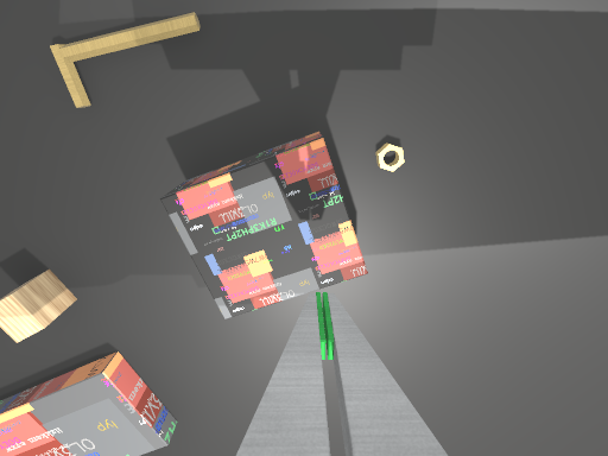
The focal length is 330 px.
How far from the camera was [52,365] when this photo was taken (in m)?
0.29

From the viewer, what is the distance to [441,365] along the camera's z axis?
29.2 centimetres

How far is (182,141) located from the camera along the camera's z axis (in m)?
0.22

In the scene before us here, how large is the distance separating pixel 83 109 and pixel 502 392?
1.331 feet

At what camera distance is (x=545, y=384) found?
0.987 feet

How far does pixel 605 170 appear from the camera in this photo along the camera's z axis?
9.12 inches

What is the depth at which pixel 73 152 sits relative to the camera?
223 millimetres

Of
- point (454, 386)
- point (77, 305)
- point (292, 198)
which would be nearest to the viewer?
point (292, 198)

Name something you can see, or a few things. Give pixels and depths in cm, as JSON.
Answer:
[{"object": "hex key", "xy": [115, 44], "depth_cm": 19.4}, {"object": "nut", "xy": [392, 164], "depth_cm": 22.3}, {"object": "box", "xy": [267, 227], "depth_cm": 19.3}, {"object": "block", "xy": [33, 305], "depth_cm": 23.0}]

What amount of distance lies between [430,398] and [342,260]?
195mm

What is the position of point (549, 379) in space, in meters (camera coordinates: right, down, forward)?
(0.221, 0.136, 0.299)

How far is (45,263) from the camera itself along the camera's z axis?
252 mm

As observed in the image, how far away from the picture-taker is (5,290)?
26.0 centimetres

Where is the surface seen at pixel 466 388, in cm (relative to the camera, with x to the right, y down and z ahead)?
(14.7, 14.6, 30.2)

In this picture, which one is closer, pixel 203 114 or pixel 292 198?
pixel 292 198

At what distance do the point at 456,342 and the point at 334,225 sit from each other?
0.17m

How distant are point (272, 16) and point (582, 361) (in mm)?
371
